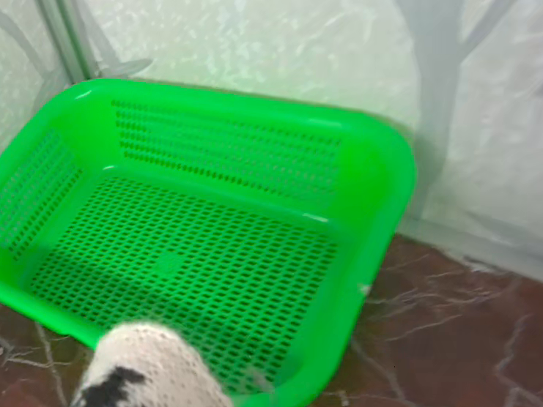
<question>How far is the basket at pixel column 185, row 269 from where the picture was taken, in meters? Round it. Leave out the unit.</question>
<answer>0.48</answer>
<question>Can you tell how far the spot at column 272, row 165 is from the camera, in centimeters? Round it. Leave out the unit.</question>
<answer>50</answer>
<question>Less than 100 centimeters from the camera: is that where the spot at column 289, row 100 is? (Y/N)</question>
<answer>Y.</answer>
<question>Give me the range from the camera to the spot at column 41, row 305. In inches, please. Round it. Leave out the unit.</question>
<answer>14</answer>
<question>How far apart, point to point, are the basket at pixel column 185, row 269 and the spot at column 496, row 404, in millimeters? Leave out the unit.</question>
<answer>262</answer>
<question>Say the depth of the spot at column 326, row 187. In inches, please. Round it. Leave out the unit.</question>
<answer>19</answer>
